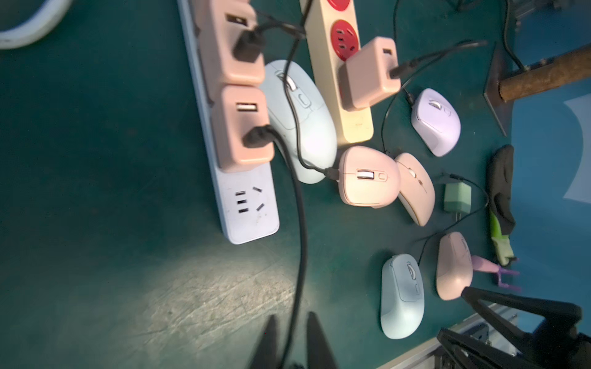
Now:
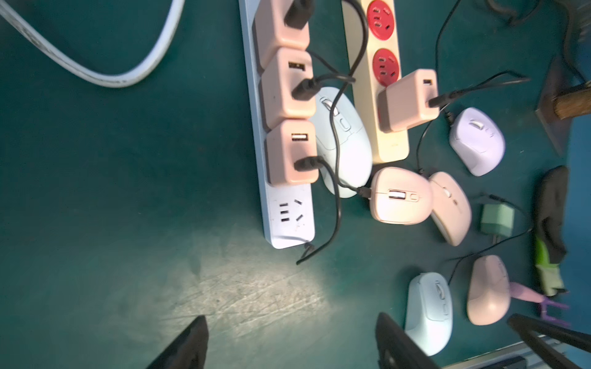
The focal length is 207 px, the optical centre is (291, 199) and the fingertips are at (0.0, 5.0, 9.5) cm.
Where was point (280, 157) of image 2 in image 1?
[225, 132]
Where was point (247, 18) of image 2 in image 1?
out of view
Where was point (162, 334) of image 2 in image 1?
[100, 364]
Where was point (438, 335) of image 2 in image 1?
[412, 315]
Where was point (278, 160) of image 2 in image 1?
[223, 136]
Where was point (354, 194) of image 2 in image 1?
[321, 177]
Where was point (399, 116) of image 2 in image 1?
[361, 90]
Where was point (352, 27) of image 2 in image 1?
out of view
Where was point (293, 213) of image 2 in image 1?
[253, 202]
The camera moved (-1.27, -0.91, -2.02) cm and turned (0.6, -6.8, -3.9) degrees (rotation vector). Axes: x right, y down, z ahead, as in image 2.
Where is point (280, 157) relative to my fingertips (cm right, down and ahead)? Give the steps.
Match in image 1: (225, 132)
Lens distortion: small
Without the rotation = (225, 132) rotated by (-0.6, 6.8, 3.9) degrees = (256, 133)
Shift in x = 256 - 280 = -24 px
Pixels from centre = 256 - 291 = -35 px
Depth = (focal length · move right - pixels from centre · move ahead) / shift = (207 · (-1.27) - (-35) · (-2.02)) / (-24) = (-262.89 - 70.7) / (-24) = -333.59 / (-24) = 13.9 cm
Right of the camera ≈ -0.7 cm
Down from the camera ≈ -2.6 cm
Offset = (right, down, depth) - fingertips = (-0.7, -2.6, 13.9) - (0.0, 5.0, 9.5) = (-0.7, -7.6, 4.4) cm
Between the fingers? no
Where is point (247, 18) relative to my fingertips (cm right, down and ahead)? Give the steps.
Match in image 1: out of view, so can't triangulate
Depth ≈ 17.0 cm
Right of the camera ≈ -3.7 cm
Down from the camera ≈ -13.9 cm
Offset = (right, down, depth) - fingertips = (-3.7, -13.9, 17.0) - (0.0, 5.0, 9.5) = (-3.7, -18.9, 7.5) cm
Between the fingers? no
